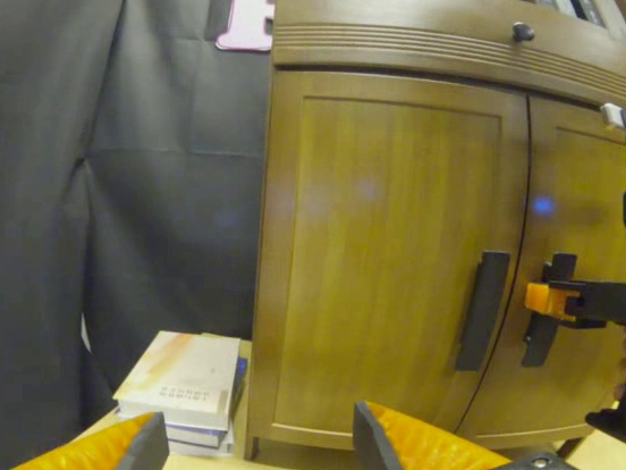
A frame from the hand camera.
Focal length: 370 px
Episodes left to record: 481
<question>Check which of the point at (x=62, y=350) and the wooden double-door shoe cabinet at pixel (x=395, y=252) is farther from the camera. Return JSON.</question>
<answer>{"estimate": "point at (x=62, y=350)"}</answer>
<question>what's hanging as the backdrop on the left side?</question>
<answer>dark grey or black cloth</answer>
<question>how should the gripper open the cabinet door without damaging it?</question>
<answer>grip the handle, pull gently</answer>
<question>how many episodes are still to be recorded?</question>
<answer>There are 481 episodes left to record.</answer>
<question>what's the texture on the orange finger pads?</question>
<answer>wrinkled and shiny</answer>
